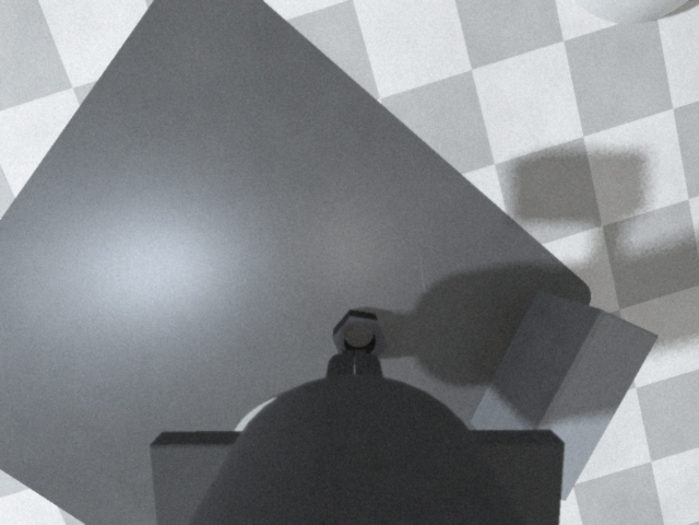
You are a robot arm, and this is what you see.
What depth does the camera see the nut at column 356, row 321 at?
a) 31.2 centimetres b) 14.6 centimetres c) 21.3 centimetres d) 45.7 centimetres
Answer: b) 14.6 centimetres
What's the range from the camera to the block at column 565, row 376?
a) 22.8 centimetres b) 6.6 centimetres c) 12.2 centimetres d) 3.5 centimetres
Answer: c) 12.2 centimetres
How much distance separates the camera from the surface at column 426, row 260?
a) 15.7 centimetres b) 8.5 centimetres
Answer: a) 15.7 centimetres
What is the distance between the camera and the surface at column 375, row 231?
a) 15.5 centimetres b) 8.1 centimetres
Answer: a) 15.5 centimetres
What's the depth of the surface at column 72, row 366 in this frame?
a) 15.9 centimetres b) 29.0 centimetres
Answer: a) 15.9 centimetres
